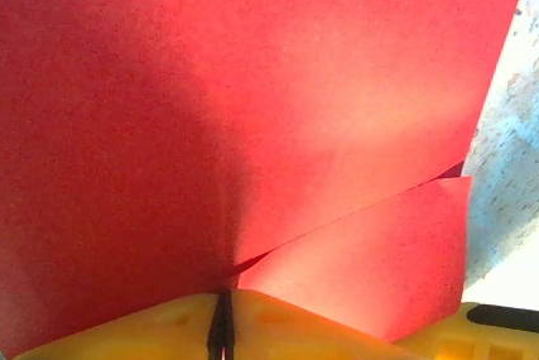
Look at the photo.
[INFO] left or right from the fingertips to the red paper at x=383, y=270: right
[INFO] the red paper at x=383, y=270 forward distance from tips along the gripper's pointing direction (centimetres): 2
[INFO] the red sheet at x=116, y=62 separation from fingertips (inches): 2
